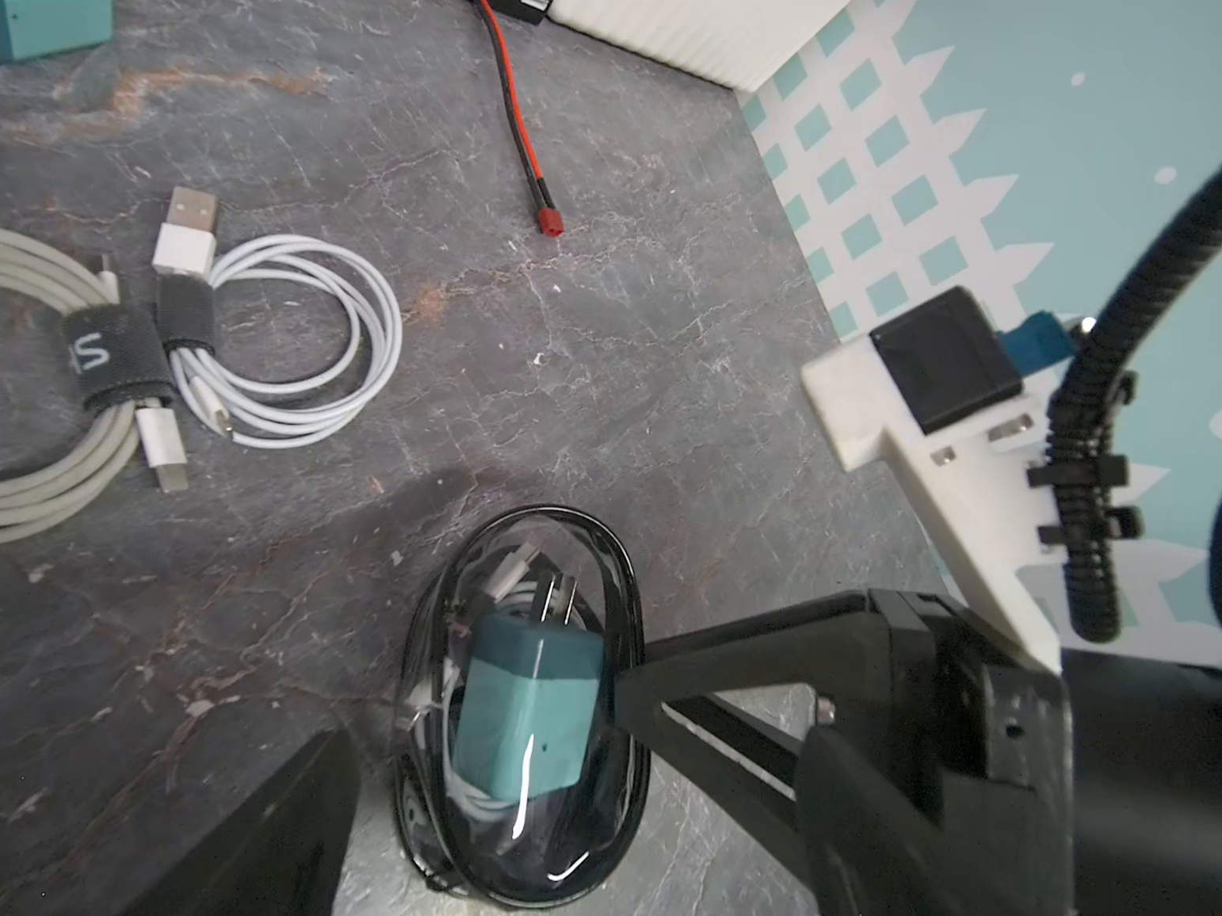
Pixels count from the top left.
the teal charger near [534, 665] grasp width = 4 centimeters
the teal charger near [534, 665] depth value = 15 centimeters
